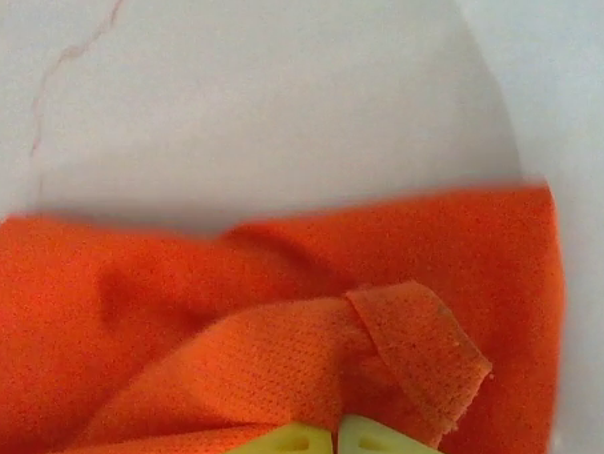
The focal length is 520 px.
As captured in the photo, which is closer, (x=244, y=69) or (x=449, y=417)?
(x=449, y=417)

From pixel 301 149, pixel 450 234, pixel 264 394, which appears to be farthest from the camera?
pixel 301 149

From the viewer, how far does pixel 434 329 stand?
0.375 ft

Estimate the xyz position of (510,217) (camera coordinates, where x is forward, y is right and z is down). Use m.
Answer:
(0.151, 0.061, -0.003)

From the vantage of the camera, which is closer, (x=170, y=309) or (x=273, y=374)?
(x=273, y=374)

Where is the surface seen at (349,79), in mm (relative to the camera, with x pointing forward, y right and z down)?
(166, 15, -46)

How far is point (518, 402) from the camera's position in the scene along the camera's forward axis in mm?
144

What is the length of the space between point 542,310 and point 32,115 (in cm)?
19.7

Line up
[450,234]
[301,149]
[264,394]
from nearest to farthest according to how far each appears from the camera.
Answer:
[264,394]
[450,234]
[301,149]

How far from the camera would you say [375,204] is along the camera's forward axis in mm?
165

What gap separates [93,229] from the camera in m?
0.190

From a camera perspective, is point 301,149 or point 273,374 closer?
point 273,374

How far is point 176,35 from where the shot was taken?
0.182 meters

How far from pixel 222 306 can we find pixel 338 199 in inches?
2.04

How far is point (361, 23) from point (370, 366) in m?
0.105

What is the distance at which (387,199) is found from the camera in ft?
0.554

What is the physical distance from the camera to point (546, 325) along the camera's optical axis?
145 millimetres

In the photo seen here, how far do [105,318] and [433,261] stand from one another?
11.0cm

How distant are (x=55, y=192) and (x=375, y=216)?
0.436ft

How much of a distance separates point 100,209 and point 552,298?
0.166 m

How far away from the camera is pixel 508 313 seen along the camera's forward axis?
0.148 metres

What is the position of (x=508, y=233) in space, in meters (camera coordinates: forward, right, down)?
(0.150, 0.061, 0.002)

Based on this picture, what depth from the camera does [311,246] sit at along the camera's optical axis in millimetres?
165
